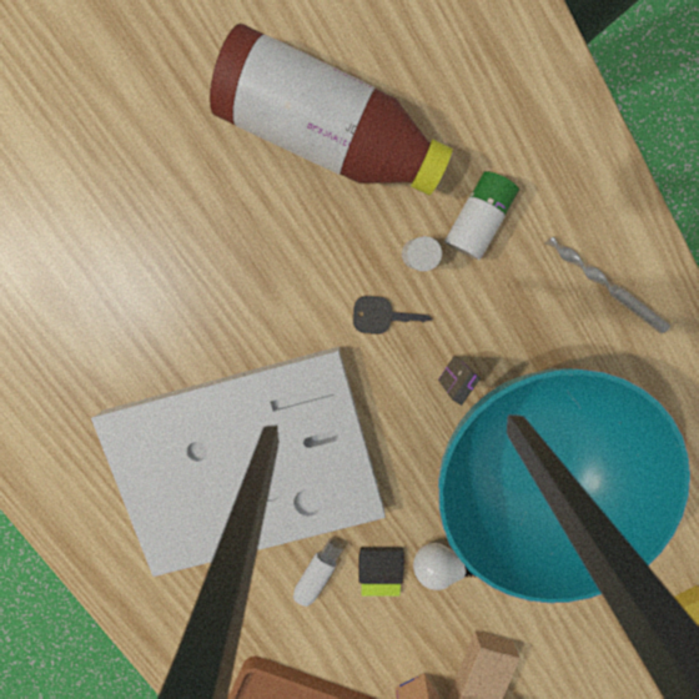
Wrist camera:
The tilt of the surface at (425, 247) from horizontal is 0 degrees.
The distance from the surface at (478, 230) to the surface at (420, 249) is 0.039 meters.
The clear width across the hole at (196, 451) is 0.015 meters.
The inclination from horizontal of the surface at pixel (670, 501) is 80 degrees.
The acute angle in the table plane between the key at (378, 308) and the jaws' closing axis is 7 degrees.
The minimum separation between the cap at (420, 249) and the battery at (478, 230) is 0.008 meters.
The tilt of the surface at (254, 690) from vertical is 90 degrees.
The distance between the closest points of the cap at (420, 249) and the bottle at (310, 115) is 0.025 meters.
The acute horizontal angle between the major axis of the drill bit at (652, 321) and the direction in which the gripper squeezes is 37 degrees.
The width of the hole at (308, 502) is 0.021 meters.
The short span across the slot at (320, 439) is 0.008 meters.
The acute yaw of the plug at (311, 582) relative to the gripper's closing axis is 58 degrees.
